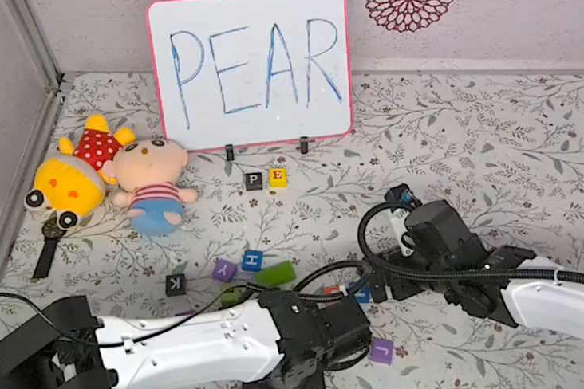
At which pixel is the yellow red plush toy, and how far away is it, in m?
(71, 184), 0.984 m
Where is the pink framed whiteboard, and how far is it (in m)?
(254, 67), 1.062 m
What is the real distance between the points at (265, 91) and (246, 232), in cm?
25.5
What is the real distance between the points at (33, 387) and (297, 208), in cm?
60.8
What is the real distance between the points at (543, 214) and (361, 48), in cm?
49.2
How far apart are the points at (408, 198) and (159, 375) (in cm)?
42.3
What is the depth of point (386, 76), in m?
1.248
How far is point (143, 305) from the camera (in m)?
0.921
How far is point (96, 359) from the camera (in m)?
0.452
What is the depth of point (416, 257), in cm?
78.7
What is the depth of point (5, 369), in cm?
45.3
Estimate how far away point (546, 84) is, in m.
1.231
